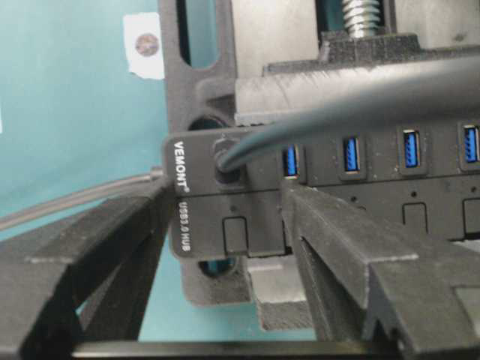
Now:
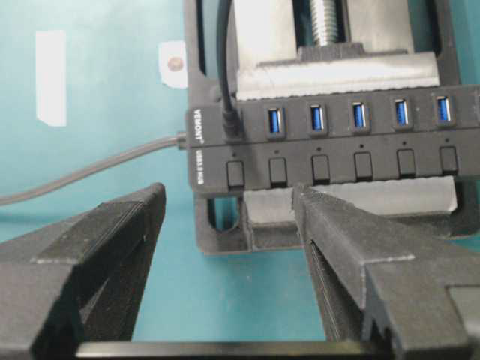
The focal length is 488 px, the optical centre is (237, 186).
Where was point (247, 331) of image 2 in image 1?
out of view
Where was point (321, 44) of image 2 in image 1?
[356, 35]
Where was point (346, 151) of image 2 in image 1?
[391, 202]
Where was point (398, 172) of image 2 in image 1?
[463, 230]
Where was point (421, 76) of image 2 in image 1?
out of view
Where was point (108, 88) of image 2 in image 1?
[56, 80]
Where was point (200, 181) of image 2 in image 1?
[186, 247]
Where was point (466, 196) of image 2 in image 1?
out of view
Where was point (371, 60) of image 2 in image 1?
[431, 63]
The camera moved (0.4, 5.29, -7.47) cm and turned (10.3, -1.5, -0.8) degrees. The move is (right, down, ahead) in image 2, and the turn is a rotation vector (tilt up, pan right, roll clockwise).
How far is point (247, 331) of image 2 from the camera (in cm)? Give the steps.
In image 1: out of view, so can't triangulate
Depth by eye ≈ 28.0 cm
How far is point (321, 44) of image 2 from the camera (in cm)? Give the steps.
In image 1: (356, 35)
Lens distortion: small
With the camera's turn undone = (356, 35) rotated by (-10.3, 1.5, 0.8) degrees = (366, 128)
Parallax in y = 128 - 44 = 84 px
Pixels from centre = 128 - 186 = -58 px
Depth = (focal length × move down - pixels from centre × move ahead) / parallax = (488 × 5.29 - (-58) × (-7.47)) / 84 = (2581.52 - 433.26) / 84 = 2148.26 / 84 = 25.6 cm
